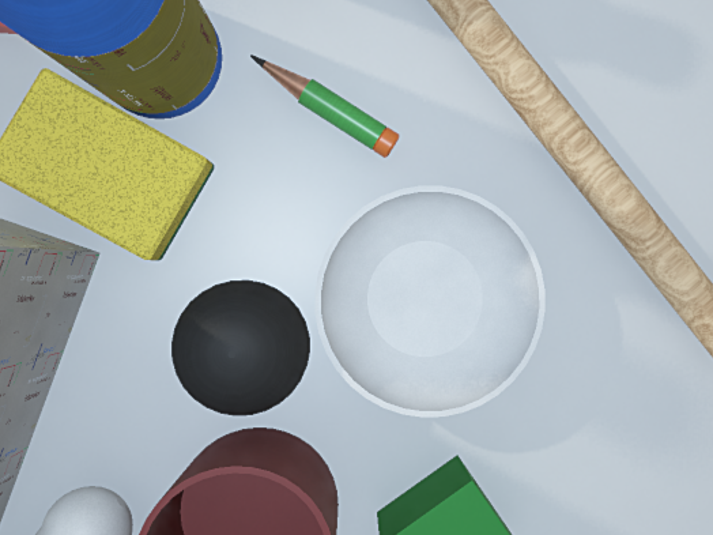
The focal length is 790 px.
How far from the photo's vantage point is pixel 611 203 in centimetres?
40.8

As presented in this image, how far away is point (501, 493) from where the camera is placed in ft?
1.415

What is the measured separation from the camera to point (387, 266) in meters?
0.427

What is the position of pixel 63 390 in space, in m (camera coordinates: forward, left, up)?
(0.430, 0.153, -0.064)

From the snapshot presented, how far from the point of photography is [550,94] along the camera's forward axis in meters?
0.407

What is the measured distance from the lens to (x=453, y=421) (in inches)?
16.98

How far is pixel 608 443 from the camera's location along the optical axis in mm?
432

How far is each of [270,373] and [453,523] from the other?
114mm

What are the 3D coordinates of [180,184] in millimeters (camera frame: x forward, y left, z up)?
(405, 87, 41)

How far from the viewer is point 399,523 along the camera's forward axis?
389 millimetres

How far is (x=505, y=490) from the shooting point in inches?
16.98

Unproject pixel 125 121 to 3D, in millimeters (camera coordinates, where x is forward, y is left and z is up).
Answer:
(405, 114, 72)

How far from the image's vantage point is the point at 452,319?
427 millimetres
